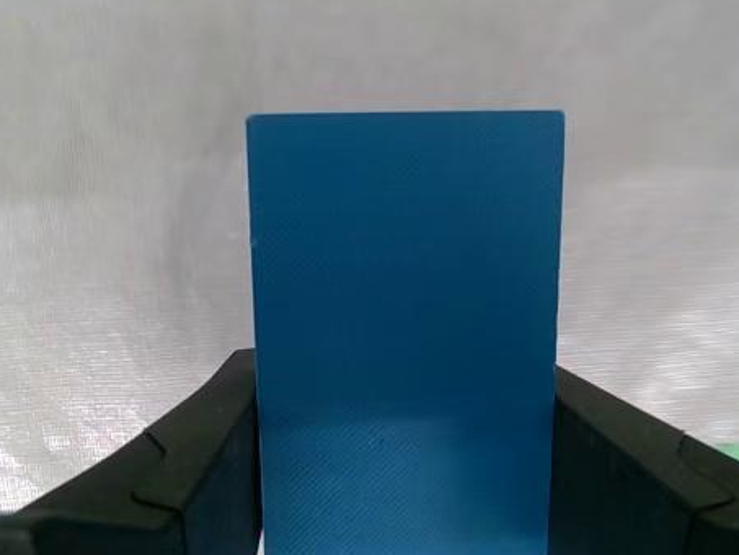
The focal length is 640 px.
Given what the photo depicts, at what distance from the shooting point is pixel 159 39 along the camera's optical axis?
15.5cm

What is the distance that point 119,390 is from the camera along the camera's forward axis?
16.7 centimetres

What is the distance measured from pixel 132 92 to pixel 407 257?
4.21 inches

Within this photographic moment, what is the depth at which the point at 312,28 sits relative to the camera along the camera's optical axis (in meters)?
0.157

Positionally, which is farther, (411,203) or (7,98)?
(7,98)

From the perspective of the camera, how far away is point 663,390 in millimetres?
176

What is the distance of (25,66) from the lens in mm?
153

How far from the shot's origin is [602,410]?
3.22 inches

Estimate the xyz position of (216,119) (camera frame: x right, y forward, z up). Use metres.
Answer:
(-0.039, 0.158, 0.040)

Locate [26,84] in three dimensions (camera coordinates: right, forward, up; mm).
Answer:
(-86, 154, 49)

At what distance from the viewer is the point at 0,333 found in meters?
0.162

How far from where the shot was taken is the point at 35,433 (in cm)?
16.7

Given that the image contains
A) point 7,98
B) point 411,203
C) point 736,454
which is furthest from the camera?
point 736,454

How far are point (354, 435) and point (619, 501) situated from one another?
0.107ft

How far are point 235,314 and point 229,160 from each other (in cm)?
4.0

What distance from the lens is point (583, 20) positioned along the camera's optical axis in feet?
0.527

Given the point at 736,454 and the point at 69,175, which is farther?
the point at 736,454

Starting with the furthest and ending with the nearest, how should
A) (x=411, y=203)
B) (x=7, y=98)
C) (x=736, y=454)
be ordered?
1. (x=736, y=454)
2. (x=7, y=98)
3. (x=411, y=203)

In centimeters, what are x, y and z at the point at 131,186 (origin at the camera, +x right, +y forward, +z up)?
(-6.1, 15.9, 2.3)

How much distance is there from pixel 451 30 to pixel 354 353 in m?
0.106

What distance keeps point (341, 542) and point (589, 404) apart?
0.038 metres
